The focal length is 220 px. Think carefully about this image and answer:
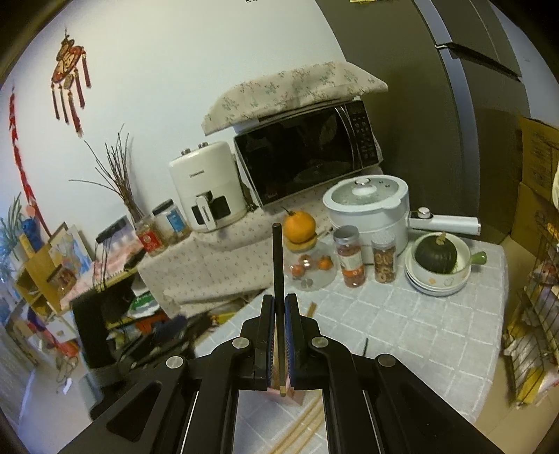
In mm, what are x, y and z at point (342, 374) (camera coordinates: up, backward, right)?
(-43, -61, 20)

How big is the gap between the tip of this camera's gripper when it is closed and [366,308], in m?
0.379

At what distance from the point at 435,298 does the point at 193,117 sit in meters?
1.050

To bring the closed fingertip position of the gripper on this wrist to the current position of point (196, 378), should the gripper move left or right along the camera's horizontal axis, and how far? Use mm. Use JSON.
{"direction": "left", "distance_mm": 31}

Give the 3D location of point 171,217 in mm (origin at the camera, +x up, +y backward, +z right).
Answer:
(102, -710, -399)

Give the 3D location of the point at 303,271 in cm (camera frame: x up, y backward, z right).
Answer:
(-6.6, -55.7, 5.8)

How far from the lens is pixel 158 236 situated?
28.30 inches

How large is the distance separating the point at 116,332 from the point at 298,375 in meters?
1.319

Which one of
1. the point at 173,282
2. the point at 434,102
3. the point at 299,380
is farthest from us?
the point at 173,282

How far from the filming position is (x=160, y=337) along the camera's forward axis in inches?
8.40

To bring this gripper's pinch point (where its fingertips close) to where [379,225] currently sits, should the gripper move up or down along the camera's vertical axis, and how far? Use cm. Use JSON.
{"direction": "up", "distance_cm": 8.2}

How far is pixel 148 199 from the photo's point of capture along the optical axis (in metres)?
0.873

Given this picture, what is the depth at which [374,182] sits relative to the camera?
54.1 centimetres

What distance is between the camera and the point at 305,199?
2.375ft

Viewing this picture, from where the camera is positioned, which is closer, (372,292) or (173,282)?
(372,292)

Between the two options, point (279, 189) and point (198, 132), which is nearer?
point (279, 189)

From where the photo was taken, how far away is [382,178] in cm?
54.7

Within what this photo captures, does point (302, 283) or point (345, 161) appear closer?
point (302, 283)

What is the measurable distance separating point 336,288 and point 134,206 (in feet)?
2.997

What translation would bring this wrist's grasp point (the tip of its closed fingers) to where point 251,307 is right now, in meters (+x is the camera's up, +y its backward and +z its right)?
(-0.134, -0.442, -0.083)

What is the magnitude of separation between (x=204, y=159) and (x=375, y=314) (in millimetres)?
657

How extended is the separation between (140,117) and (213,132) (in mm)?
579

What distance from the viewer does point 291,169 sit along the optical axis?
63.3 cm

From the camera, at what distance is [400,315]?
0.387 meters

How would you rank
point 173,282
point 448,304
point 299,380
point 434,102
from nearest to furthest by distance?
point 299,380 < point 448,304 < point 434,102 < point 173,282

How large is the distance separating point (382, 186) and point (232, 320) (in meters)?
0.541

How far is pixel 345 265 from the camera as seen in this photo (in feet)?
1.560
